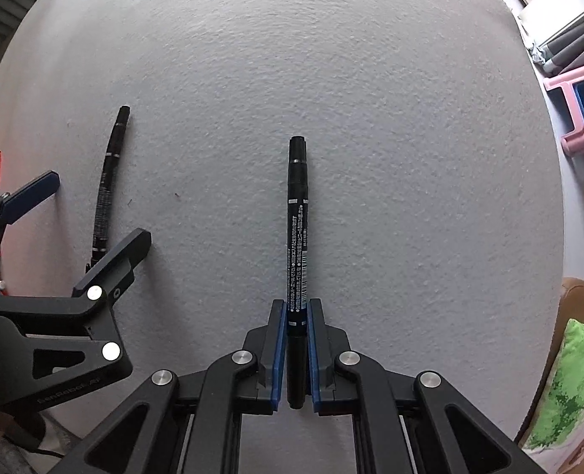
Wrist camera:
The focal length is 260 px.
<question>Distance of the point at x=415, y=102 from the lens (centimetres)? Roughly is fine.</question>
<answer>14 cm</answer>
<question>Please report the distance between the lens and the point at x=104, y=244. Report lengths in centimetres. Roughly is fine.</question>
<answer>16 cm</answer>
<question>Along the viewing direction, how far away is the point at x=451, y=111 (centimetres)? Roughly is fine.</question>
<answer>14 cm</answer>
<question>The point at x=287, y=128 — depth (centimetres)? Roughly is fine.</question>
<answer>15 cm</answer>
